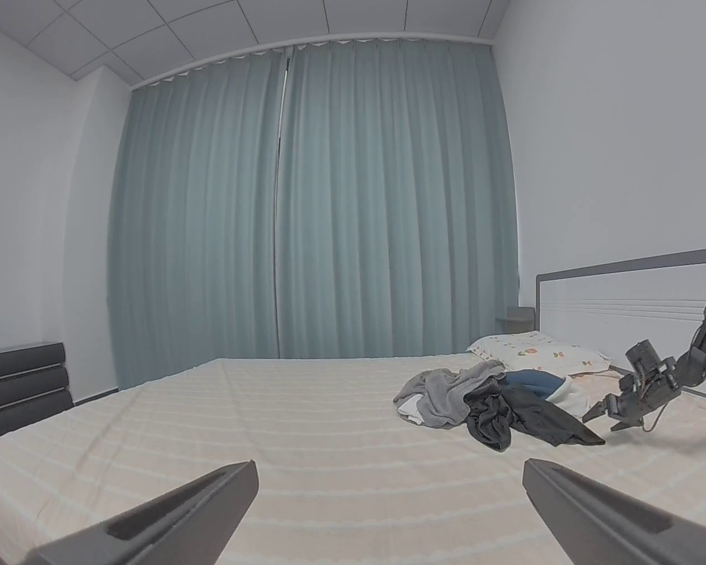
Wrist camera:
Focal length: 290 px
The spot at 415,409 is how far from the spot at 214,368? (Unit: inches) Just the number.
46
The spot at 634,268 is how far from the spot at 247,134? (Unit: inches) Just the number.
99
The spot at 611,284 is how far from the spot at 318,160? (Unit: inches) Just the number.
76
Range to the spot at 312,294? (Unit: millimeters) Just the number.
1975
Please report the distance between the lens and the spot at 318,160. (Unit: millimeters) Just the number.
2045
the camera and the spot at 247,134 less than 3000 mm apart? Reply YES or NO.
YES
